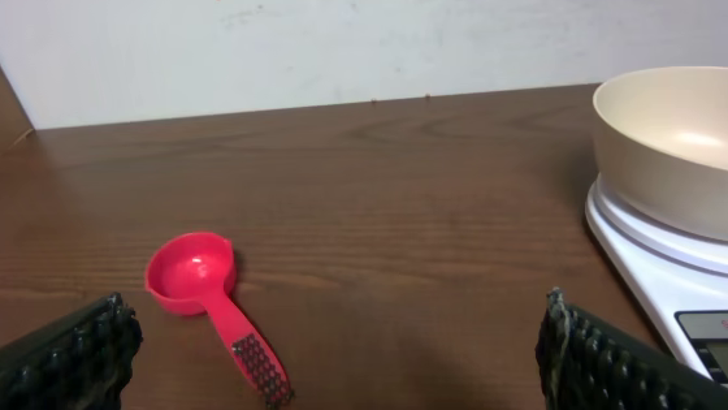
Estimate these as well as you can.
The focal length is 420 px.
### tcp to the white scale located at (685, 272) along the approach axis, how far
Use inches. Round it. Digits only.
6

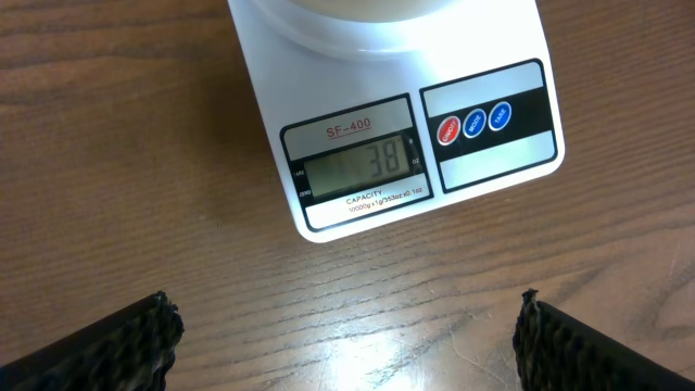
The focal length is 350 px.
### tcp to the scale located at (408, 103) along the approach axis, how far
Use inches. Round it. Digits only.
4

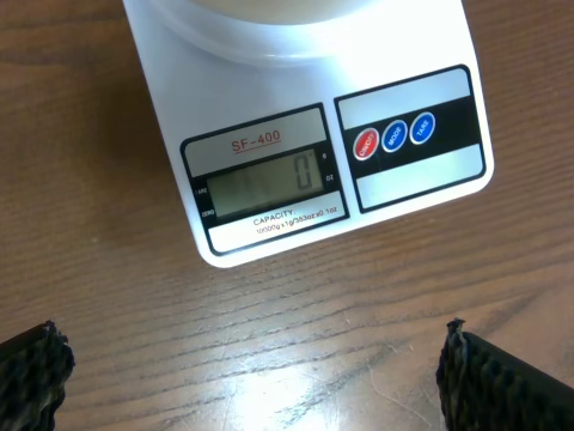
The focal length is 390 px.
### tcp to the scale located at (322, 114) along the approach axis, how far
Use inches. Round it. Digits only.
4

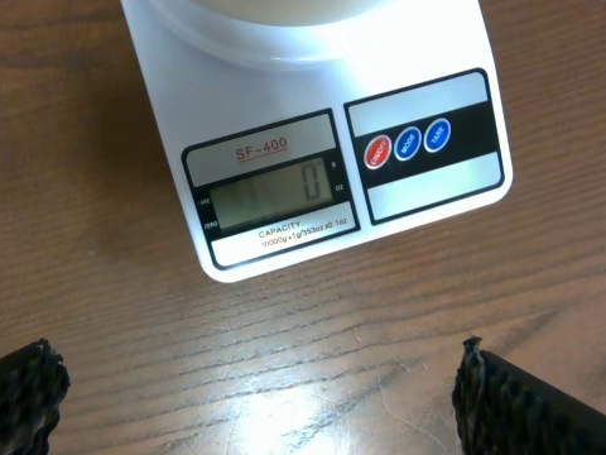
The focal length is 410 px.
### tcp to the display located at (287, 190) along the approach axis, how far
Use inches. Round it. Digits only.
4

